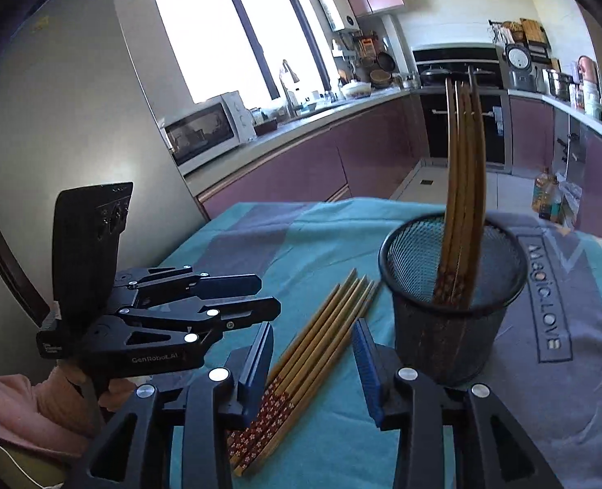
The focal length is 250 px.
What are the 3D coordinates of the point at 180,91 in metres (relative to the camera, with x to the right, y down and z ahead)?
(-0.633, -0.818, 1.024)

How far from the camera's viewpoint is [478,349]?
0.378 ft

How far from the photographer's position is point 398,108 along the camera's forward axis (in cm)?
170.9

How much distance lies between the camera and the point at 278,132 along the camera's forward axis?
3.251 ft

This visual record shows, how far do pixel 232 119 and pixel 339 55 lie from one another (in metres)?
1.69

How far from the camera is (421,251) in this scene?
156 mm

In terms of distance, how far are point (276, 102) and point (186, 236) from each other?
1297 mm

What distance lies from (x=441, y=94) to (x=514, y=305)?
2.29 metres

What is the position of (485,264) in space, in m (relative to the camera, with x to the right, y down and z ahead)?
(0.121, 0.010, 0.132)

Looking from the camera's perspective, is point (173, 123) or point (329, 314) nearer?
point (329, 314)

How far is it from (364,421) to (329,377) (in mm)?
48

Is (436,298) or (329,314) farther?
(329,314)

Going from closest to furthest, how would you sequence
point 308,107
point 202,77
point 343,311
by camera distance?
1. point 343,311
2. point 202,77
3. point 308,107

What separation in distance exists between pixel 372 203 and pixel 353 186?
39.82 inches

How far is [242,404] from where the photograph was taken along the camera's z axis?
65 millimetres

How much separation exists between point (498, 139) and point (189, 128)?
7.528 feet

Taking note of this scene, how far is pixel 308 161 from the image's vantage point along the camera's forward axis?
1028 millimetres

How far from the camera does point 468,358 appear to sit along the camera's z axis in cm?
12.0

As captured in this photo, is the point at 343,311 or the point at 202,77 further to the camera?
the point at 202,77

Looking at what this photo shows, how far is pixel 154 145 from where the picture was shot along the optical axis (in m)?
0.49

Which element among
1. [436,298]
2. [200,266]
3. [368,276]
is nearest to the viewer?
[436,298]

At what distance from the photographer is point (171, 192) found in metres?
0.55

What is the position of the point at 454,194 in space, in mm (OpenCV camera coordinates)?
(98, -34, 138)
